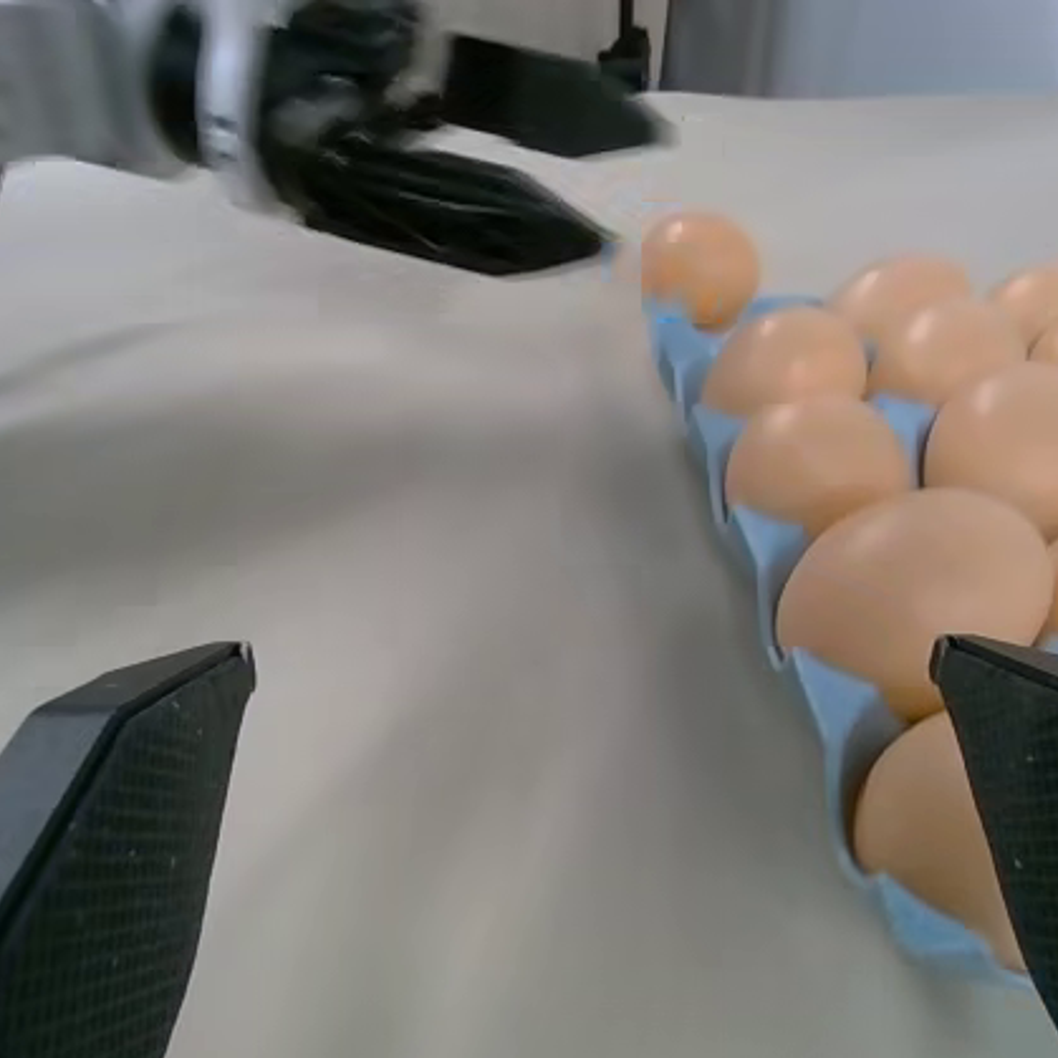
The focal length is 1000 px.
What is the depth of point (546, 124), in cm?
29.9
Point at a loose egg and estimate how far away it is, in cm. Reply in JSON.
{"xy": [700, 266], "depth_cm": 36.5}
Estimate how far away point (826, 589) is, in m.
0.19
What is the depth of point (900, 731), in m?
0.17
